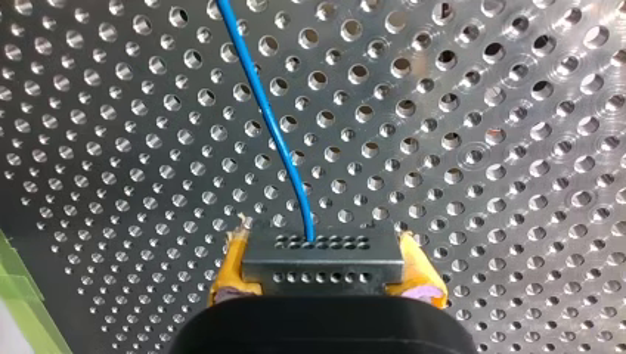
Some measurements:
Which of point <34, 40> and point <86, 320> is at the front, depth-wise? point <34, 40>
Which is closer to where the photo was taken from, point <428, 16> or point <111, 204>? point <428, 16>
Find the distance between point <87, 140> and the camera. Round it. roughly 26 cm
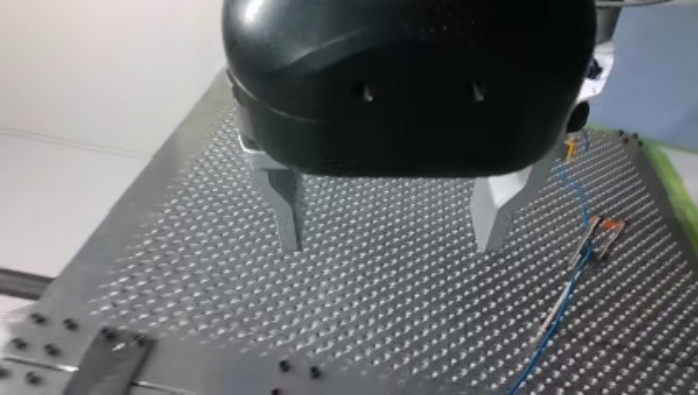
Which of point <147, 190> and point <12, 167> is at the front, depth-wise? point <147, 190>
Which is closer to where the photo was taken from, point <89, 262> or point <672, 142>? point <89, 262>
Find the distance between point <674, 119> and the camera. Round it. roughly 109 cm
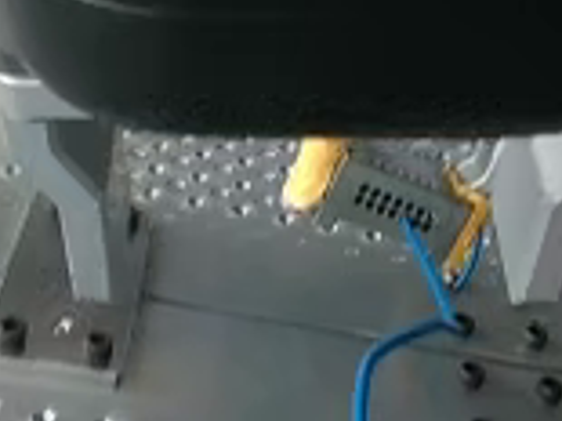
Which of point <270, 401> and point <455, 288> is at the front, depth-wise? point <270, 401>
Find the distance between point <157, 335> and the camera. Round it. roughly 40 cm
